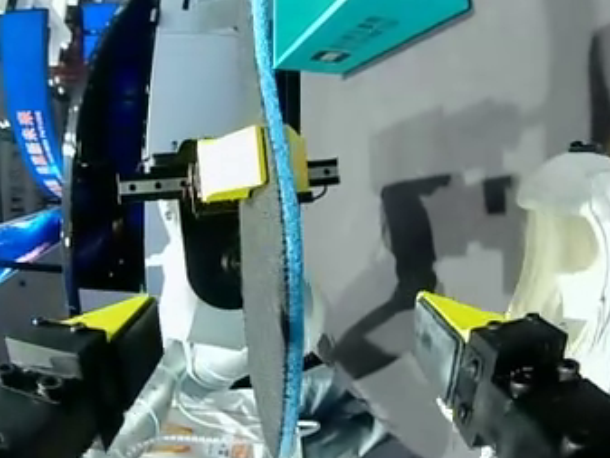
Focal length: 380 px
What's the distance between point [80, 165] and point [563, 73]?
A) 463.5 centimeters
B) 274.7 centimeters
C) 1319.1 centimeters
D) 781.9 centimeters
B) 274.7 centimeters
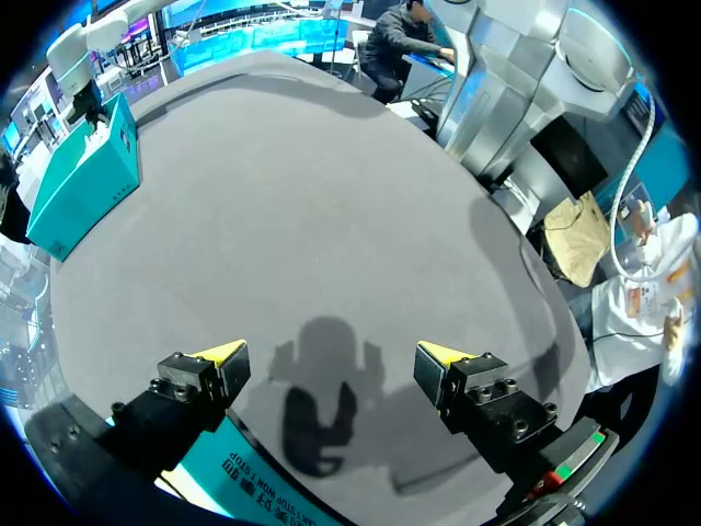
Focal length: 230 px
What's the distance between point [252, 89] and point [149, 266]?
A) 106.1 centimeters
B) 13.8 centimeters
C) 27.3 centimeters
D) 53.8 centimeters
D) 53.8 centimeters
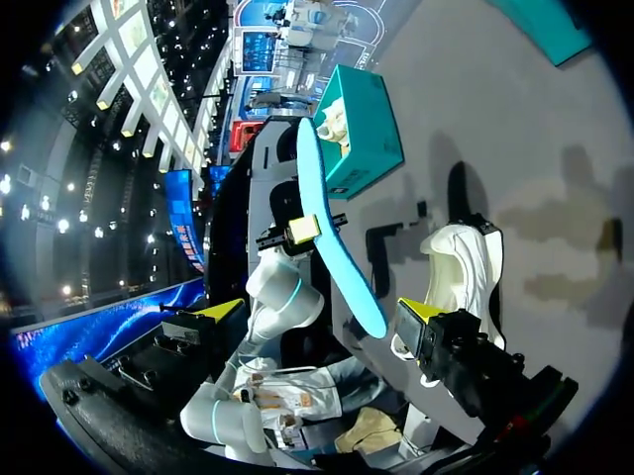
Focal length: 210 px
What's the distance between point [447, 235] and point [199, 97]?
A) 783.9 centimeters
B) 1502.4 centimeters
A) 783.9 centimeters
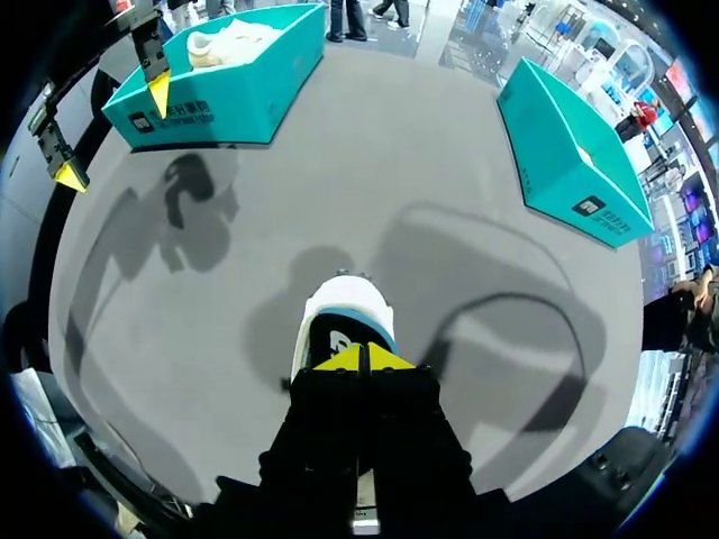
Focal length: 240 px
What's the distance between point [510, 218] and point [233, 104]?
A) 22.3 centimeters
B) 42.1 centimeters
B) 42.1 centimeters
